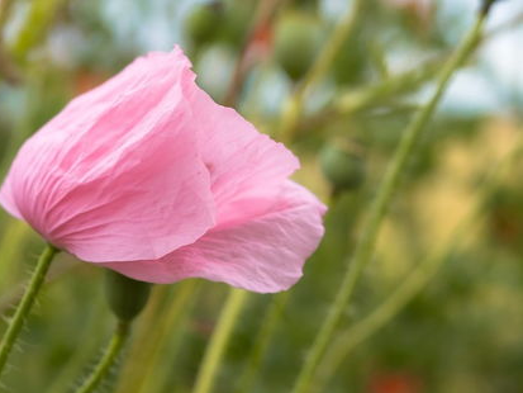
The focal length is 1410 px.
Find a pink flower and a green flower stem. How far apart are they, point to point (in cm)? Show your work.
Pink flower: pixel (165, 184), depth ≈ 25.6 cm
Green flower stem: pixel (12, 334), depth ≈ 25.9 cm
Offset in the image plane ≈ 3.9 cm
Depth offset = 25.9 - 25.6 = 0.3 cm
Distance = √(offset in the image plane² + depth offset²) = √(3.9² + 0.3²) = 3.9 cm
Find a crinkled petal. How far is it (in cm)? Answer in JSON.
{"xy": [245, 247], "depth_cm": 26.7}
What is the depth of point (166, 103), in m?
0.256
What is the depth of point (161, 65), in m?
0.264
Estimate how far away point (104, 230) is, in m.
0.262
